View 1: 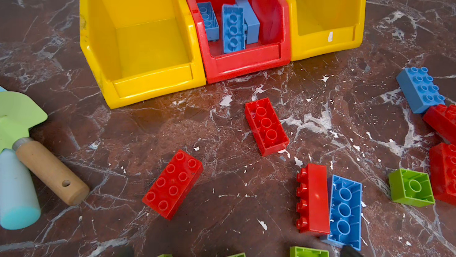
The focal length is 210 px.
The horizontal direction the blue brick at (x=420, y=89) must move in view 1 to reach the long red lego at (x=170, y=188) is left.
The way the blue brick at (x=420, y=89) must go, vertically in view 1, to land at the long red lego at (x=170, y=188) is down.
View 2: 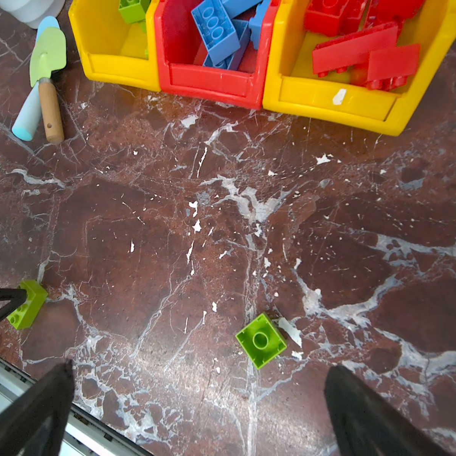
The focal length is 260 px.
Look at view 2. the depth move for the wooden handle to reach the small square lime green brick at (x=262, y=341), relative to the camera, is closer
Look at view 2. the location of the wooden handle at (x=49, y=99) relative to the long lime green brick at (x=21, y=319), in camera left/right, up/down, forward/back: 0.8 cm right, 27.6 cm up and 4.6 cm forward
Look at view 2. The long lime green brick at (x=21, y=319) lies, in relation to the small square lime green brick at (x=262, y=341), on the left side of it in the image.
